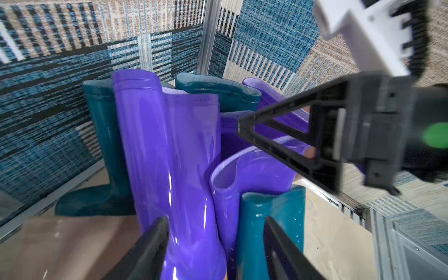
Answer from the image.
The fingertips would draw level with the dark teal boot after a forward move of 0.156 metres.
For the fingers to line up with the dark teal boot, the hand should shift 0.212 metres left.
